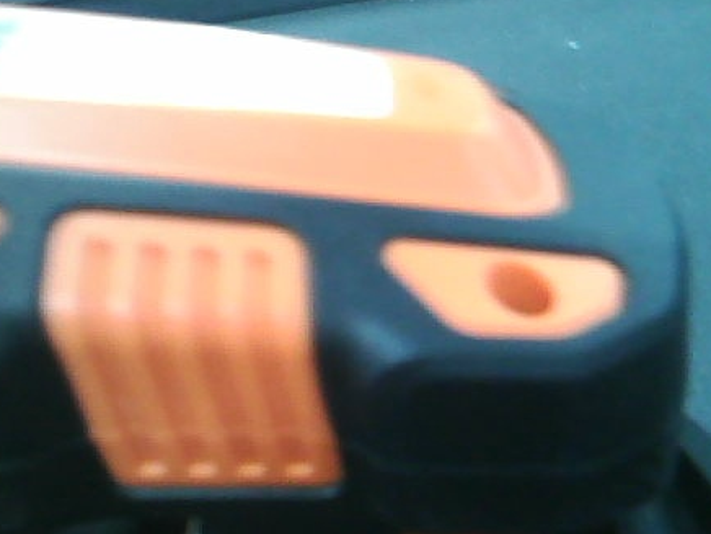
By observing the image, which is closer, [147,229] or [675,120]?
[147,229]

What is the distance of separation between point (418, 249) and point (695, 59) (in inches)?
19.24

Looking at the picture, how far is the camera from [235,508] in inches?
2.68

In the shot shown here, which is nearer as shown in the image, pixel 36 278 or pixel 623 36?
pixel 36 278

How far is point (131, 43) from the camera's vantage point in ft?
0.260

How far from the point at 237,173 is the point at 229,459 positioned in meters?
0.023

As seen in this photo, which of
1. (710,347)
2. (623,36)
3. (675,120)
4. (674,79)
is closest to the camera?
(710,347)

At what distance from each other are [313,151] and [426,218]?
11mm

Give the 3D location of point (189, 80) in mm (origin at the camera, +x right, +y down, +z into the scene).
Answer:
(-15, -17, 73)

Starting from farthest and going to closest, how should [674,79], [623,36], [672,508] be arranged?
[623,36] > [674,79] > [672,508]

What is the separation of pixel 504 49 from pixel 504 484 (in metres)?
0.527

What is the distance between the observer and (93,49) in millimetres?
77

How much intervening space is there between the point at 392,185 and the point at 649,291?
0.072ft

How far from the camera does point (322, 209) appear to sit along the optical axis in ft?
0.207

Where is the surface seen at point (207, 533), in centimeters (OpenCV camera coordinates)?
(-1.3, 2.3, 7.1)

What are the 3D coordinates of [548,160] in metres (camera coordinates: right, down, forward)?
(0.018, -0.010, 0.073)

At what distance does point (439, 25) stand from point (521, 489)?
0.590 m

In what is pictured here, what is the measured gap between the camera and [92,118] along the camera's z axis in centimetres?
6.6

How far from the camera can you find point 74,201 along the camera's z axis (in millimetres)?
60

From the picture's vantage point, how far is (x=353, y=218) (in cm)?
6.3

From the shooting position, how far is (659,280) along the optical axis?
62 mm

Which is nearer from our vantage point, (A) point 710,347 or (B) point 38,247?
(B) point 38,247

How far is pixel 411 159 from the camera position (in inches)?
2.69
